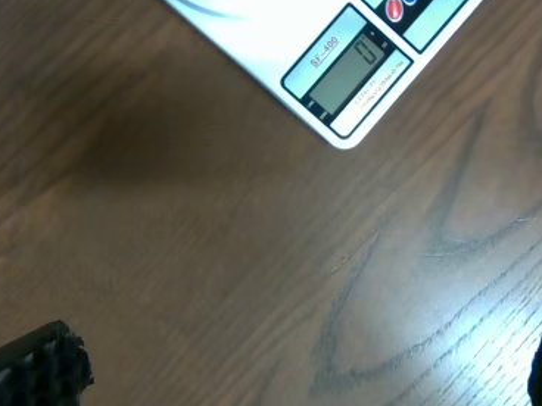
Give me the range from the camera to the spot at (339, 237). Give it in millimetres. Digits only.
310

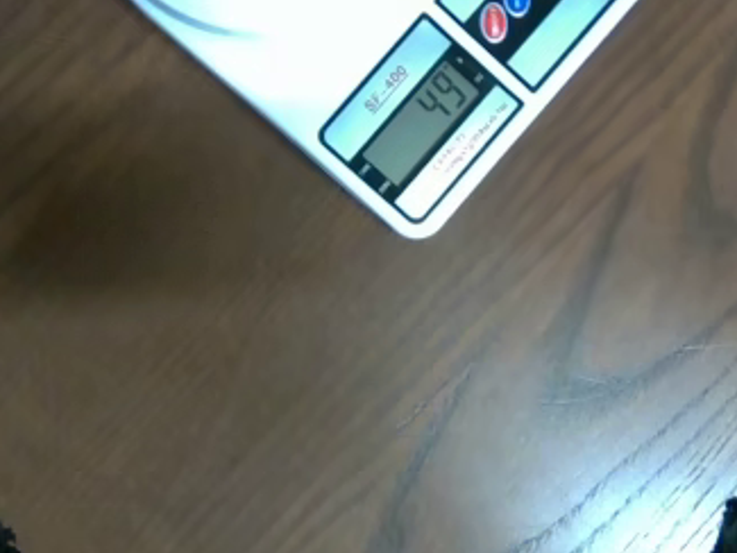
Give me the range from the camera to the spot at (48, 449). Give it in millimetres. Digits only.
308

